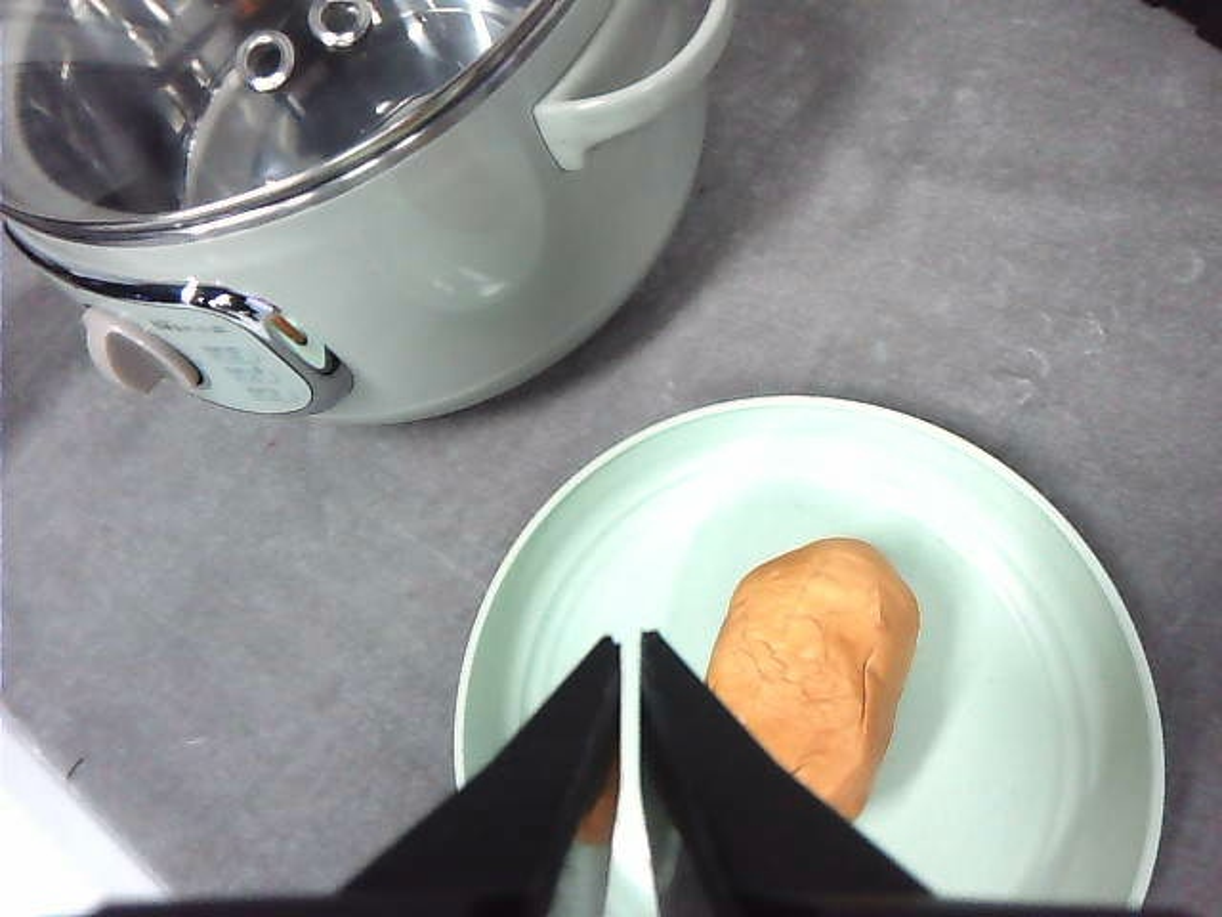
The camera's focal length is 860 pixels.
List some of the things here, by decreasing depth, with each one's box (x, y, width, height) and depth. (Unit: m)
- clear glass lid: [0, 0, 558, 233]; 0.335 m
- light green plate: [454, 397, 711, 507]; 0.251 m
- orange bread roll: [706, 539, 212, 281]; 0.225 m

